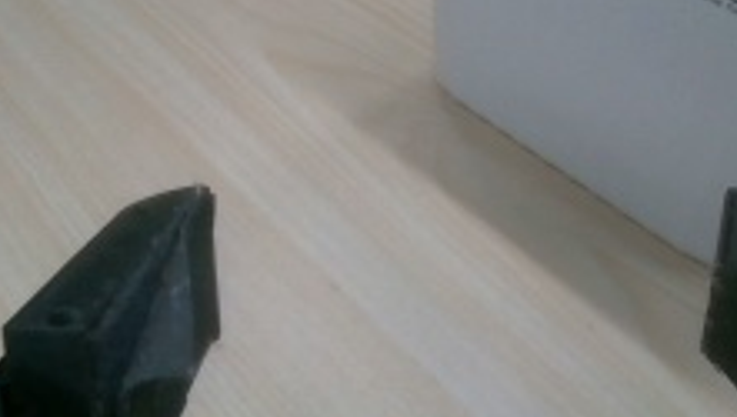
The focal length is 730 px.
The spot at pixel (561, 181) or the spot at pixel (181, 25): which one is farther away from the camera? -> spot at pixel (181, 25)
Tell me how far into the scene the white storage container near (705, 31) sits, measured from the camera. Measure in millimeters. -> 173
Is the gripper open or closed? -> Open
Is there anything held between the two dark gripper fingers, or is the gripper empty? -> The gripper is empty, with nothing held between its fingers.
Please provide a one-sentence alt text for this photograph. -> Two dark gripper fingers are seen above a light wood-grain surface, with part of a pale, box-like object at the upper right.
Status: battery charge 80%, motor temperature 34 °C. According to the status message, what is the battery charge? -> The battery charge is 80%.
How far away does the spot at pixel (641, 115) sit from the point where this was shot? Measure in millimeters. -> 206
